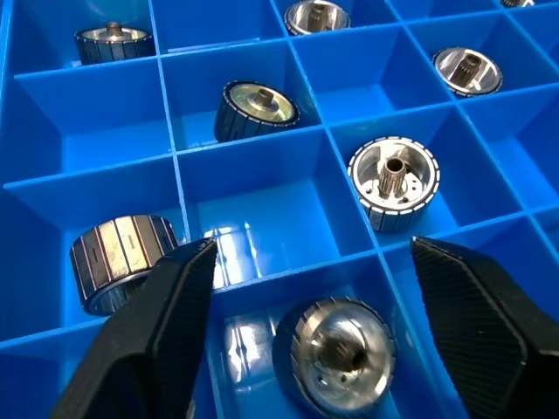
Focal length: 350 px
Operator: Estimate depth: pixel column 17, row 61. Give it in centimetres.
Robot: 14.6
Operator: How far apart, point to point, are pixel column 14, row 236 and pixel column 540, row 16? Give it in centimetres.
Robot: 26.6
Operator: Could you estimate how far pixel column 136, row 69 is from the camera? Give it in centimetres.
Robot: 15.3
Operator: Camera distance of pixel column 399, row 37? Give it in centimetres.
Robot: 17.7
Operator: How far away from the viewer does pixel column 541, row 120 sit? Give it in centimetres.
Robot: 17.5
